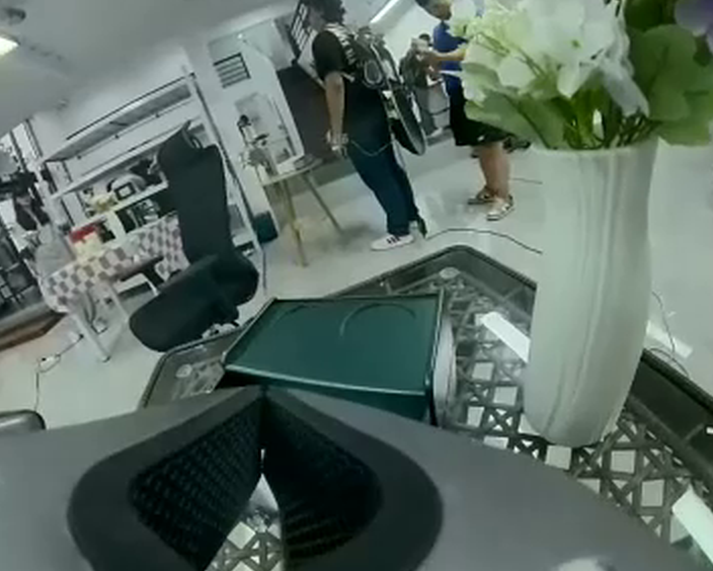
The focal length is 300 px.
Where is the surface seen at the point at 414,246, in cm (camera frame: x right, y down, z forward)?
(39.8, -26.3, 213.0)

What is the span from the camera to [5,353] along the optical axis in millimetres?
2262

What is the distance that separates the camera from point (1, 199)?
337.9cm

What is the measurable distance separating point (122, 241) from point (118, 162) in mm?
1520

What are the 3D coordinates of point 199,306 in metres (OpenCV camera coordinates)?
(-0.583, 0.093, 1.052)

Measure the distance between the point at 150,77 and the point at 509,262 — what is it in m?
6.440

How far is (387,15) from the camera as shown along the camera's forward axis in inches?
158.72

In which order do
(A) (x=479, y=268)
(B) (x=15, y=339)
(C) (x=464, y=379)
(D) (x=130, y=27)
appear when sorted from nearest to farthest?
(C) (x=464, y=379) < (A) (x=479, y=268) < (D) (x=130, y=27) < (B) (x=15, y=339)

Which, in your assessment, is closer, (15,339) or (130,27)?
(130,27)

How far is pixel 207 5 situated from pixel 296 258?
298.5 cm

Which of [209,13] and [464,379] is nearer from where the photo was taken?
[464,379]

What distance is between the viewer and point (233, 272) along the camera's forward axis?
117.9cm

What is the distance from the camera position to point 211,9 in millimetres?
2254

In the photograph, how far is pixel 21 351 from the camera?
221.9cm

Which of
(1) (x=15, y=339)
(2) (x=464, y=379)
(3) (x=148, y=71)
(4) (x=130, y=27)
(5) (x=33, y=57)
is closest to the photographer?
(2) (x=464, y=379)

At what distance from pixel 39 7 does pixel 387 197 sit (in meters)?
3.233

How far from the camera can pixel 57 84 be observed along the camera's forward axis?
6.406ft

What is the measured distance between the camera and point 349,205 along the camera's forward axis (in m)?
3.325

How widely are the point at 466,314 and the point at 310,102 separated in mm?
6703

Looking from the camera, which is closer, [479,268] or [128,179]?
[479,268]

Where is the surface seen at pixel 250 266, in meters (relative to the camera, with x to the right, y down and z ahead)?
(-0.433, -0.075, 1.205)

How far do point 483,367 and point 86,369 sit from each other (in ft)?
8.524

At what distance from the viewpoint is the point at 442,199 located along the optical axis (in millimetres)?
2763
